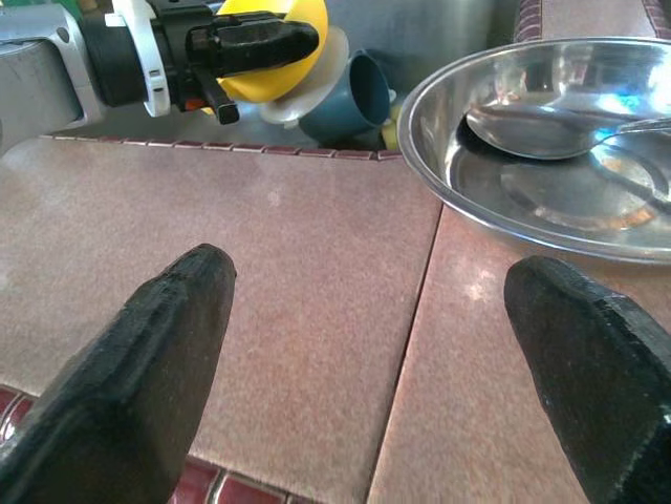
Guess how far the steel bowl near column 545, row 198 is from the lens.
about 17.5 centimeters
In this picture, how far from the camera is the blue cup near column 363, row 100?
about 46.3 centimeters
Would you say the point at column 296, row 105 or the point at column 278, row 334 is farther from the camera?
the point at column 296, row 105
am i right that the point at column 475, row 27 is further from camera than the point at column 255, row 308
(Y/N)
Y
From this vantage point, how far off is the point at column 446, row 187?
about 14.4 centimeters
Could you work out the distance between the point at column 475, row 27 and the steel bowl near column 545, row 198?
about 32.4 centimeters
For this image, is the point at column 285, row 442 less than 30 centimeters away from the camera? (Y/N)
Y
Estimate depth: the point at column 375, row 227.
about 17.7 centimeters
